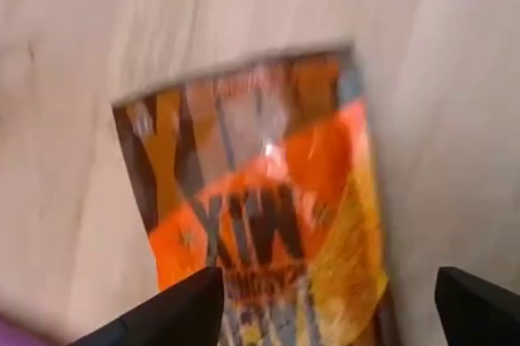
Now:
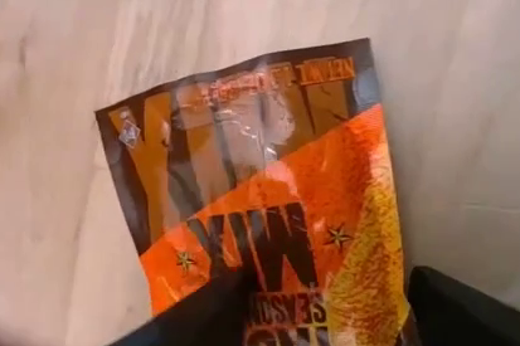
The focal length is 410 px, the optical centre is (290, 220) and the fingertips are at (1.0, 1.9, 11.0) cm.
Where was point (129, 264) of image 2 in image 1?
[129, 240]
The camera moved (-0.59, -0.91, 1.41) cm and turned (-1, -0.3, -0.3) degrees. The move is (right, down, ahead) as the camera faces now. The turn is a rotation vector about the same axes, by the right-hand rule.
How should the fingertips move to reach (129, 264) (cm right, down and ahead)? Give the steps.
Same point in image 1: (129, 240)
Lens distortion: small
With the camera's turn undone = (129, 240) rotated by (1, 0.3, 0.3) degrees = (131, 232)
Shift in y = 232 − 264 = -32 px
Pixels from centre = 232 − 220 = 12 px
Depth = (focal length × move down − pixels from centre × move ahead) ÷ shift = (410 × (-0.91) − 12 × 1.41) ÷ (-32) = (-373.1 − 16.92) ÷ (-32) = -390.02 ÷ (-32) = 12.2 cm
Right of the camera = (x − centre x) × depth ÷ focal length = (129 − 290) × 12.2 ÷ 410 = -4.8 cm
Down from the camera = (y − centre y) × depth ÷ focal length = (264 − 220) × 12.2 ÷ 410 = 1.3 cm
From the fingertips = (right, down, depth) − fingertips = (-4.8, 1.3, 12.2) − (1.0, 1.9, 11.0) = (-5.8, -0.6, 1.2) cm
Would the fingertips close on that exact spot? no
